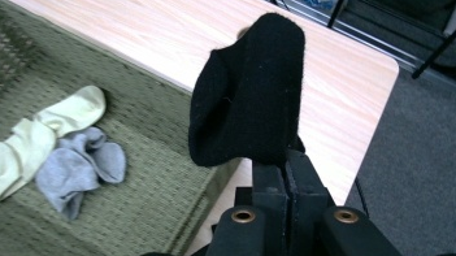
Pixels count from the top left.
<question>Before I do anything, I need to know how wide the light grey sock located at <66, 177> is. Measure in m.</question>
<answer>roughly 0.064 m</answer>
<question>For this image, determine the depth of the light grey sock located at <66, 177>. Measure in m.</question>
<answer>Roughly 0.373 m.</answer>
